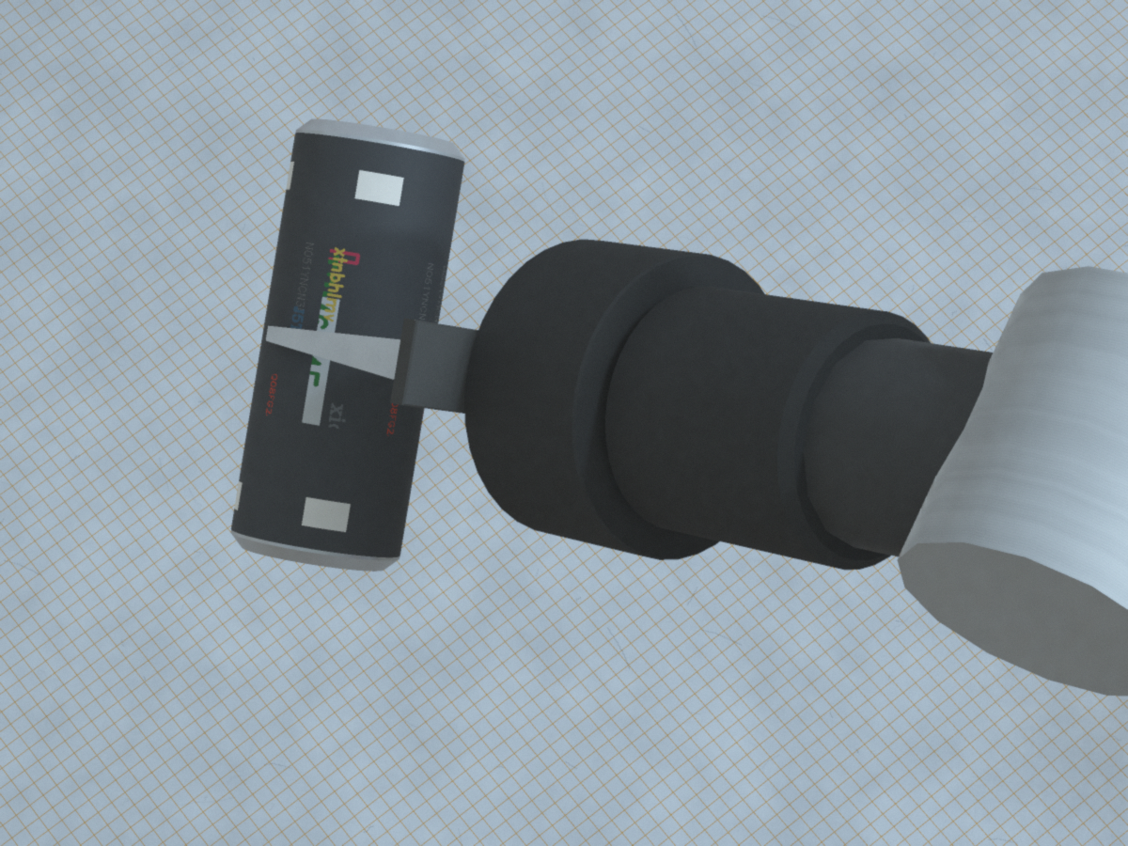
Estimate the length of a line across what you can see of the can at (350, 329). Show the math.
True size ≈ 13.3 cm
Edges: (312, 564), (383, 128)
Apparent size = √((383 − 312)² + (564 − 128)²) = 442 px
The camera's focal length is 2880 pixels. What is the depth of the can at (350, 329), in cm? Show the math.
Depth = focal length × true size / apparent size = 2880 × 13.3 / 442 = 86.7 cm
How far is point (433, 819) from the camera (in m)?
1.791
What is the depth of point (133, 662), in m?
1.835
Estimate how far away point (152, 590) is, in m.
1.853
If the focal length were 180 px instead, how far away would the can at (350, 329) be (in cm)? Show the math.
Depth = focal length × true size / apparent size = 180 × 13.3 / 442 = 5.4 cm
